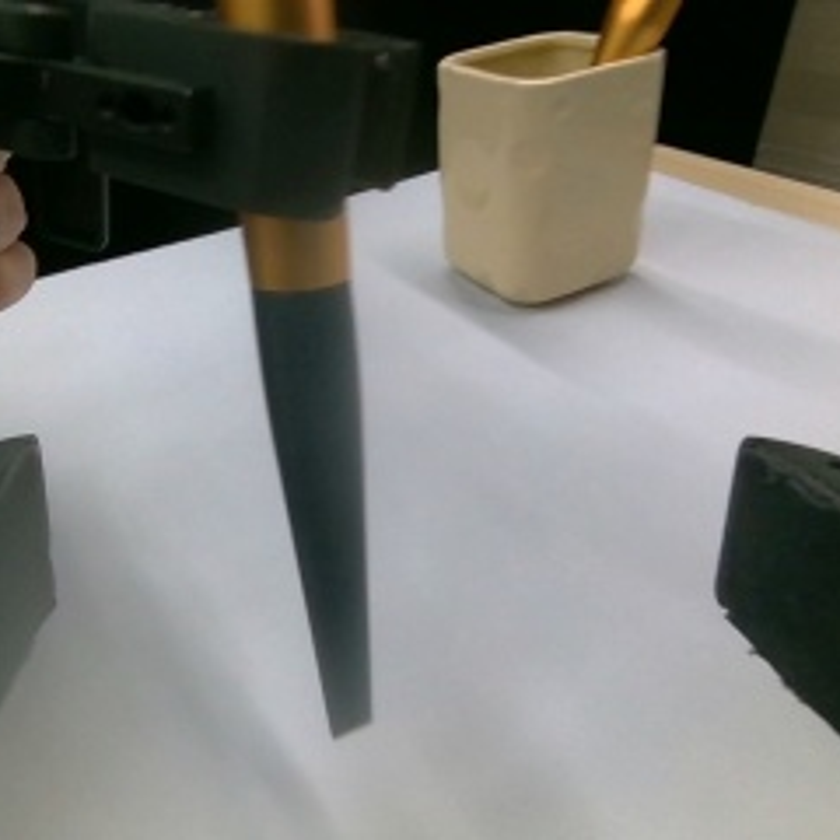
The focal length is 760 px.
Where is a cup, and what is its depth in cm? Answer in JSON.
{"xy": [547, 120], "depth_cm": 31.8}
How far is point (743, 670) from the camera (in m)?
0.201
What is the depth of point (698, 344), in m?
0.333
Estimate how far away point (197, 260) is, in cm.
48.3
